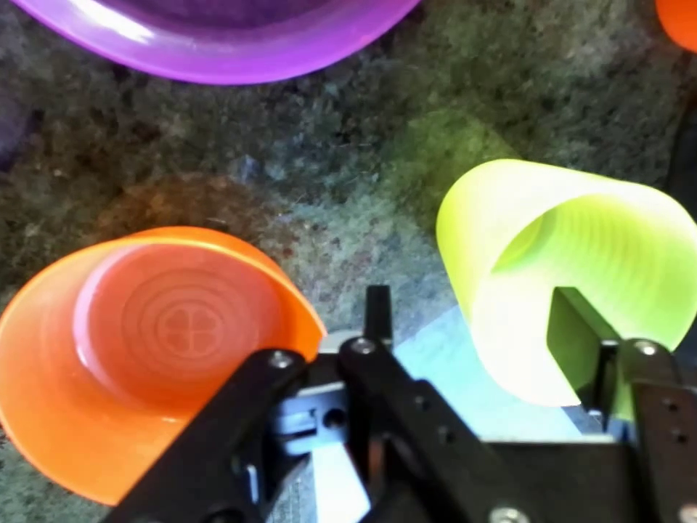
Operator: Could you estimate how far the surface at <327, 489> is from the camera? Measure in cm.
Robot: 29.5 cm
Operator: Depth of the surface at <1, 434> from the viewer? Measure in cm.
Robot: 25.2 cm
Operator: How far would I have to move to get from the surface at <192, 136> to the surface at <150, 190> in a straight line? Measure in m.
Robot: 0.028 m
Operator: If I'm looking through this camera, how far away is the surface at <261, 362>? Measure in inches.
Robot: 4.6 in
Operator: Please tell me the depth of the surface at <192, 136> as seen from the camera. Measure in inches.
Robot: 8.3 in
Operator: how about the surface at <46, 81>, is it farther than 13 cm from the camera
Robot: yep
